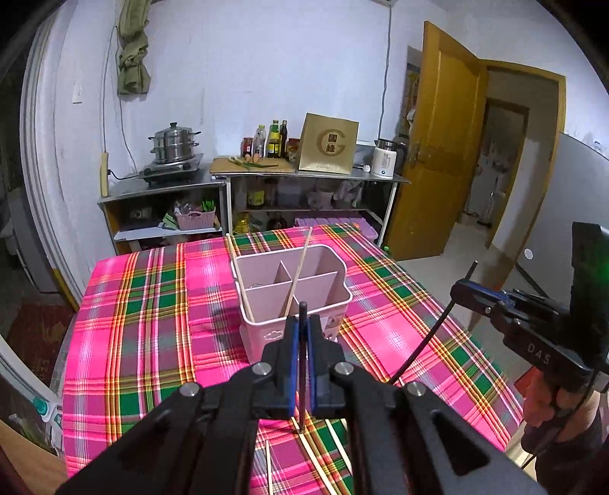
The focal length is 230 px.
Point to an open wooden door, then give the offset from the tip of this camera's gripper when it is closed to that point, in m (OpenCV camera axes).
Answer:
[437,152], offset (0.983, -0.819, 1.213)

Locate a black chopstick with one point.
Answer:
[302,366]

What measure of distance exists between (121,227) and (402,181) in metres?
1.74

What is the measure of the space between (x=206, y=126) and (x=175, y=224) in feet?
2.22

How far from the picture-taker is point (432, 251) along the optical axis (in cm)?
197.3

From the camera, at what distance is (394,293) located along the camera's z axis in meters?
0.48

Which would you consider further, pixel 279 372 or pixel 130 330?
pixel 130 330

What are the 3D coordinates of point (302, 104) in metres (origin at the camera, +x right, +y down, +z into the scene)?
(0.007, -1.048, 1.312)

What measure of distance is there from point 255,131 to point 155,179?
0.73m

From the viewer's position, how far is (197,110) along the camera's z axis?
1152 millimetres

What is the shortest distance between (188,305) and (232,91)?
1.40 m

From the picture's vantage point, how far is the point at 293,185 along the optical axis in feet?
4.95

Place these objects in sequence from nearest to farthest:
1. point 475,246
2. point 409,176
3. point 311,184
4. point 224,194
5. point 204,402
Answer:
point 204,402
point 224,194
point 409,176
point 311,184
point 475,246

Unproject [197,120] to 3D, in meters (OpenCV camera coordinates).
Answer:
(-0.666, -0.899, 1.194)

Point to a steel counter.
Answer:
(297, 174)

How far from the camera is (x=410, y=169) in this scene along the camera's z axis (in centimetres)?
135.8

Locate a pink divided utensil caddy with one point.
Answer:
[292, 301]

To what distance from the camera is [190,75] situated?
990 millimetres

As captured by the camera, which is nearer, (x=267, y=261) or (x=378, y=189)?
(x=267, y=261)

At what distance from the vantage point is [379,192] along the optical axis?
1.60 metres

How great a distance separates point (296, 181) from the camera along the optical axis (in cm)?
150.0
